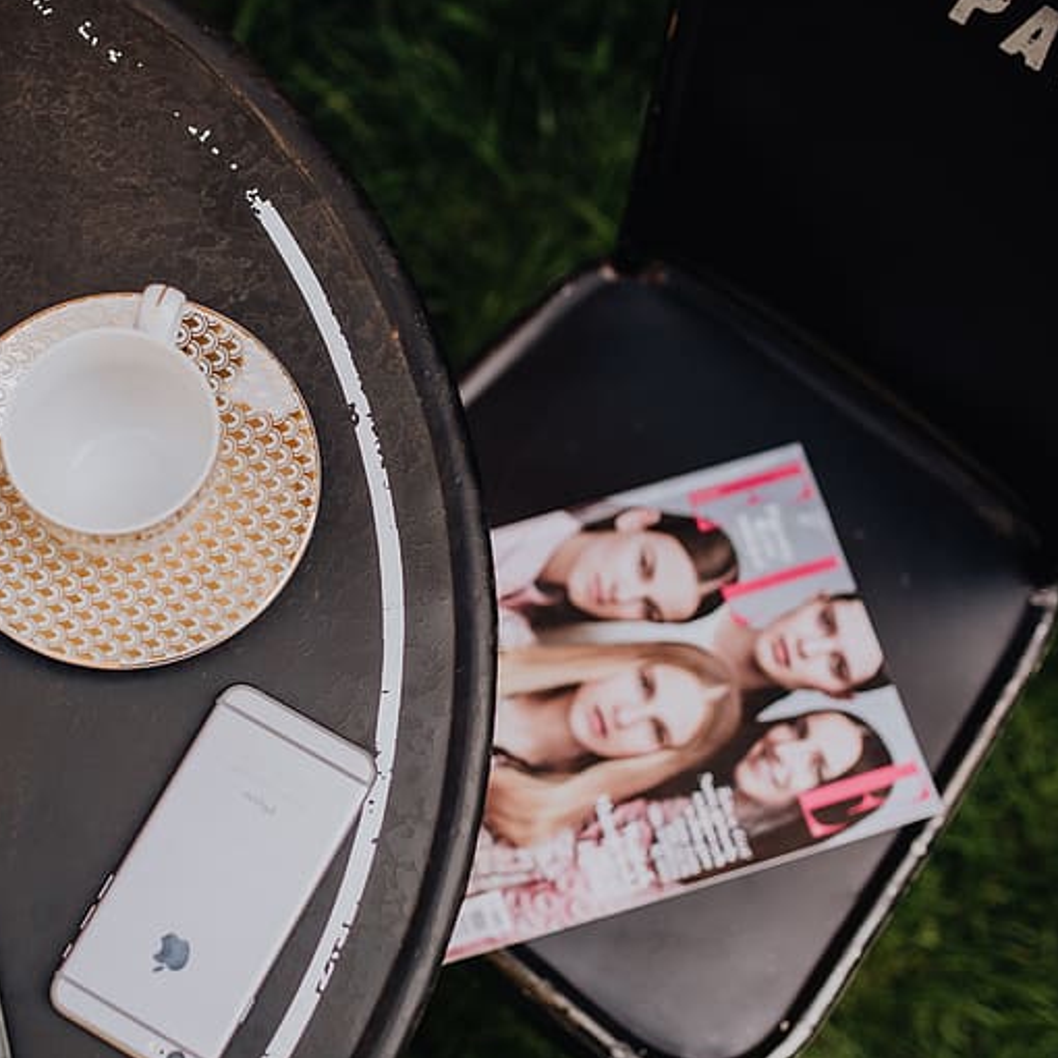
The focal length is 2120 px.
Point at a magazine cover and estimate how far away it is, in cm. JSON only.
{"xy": [679, 702], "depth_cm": 100.4}
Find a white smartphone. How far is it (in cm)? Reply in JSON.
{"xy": [214, 884], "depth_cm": 80.1}
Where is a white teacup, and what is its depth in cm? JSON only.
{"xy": [113, 426], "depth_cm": 83.9}
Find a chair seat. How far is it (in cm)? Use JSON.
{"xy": [905, 567], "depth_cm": 103.1}
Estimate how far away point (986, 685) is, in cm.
102.0
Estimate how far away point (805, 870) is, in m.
0.998
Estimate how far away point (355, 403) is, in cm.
85.4
